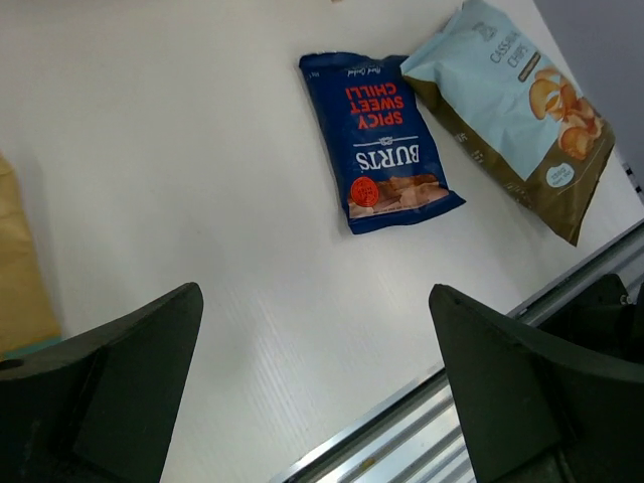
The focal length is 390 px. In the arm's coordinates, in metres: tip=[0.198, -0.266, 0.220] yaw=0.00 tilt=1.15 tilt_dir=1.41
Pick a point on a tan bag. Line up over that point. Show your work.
Tan bag: pixel (30, 327)
Going straight down, the gripper lands at: (240, 325)
Offset right in the image: about -0.143 m
Offset up in the image: about -0.008 m
Image right, in the arm's axes = (cos(yaw), sin(yaw)) = (cos(0.00), sin(0.00)) = (1.000, 0.000)
Image up, in the arm's axes = (-sin(yaw), cos(yaw)) = (0.000, 1.000)
Move = offset right * image right + offset up * image up = -0.143 * (1.000, 0.000) + (-0.008) * (0.000, 1.000) = (-0.143, -0.008) m
New position = tip + move = (0.198, -0.266) + (-0.143, -0.008) = (0.055, -0.274) m
Length of the move = sqrt((-0.143)^2 + (-0.008)^2) = 0.143 m
Lined up before the move (within 0.02 m)? 0.143 >= 0.02, so no
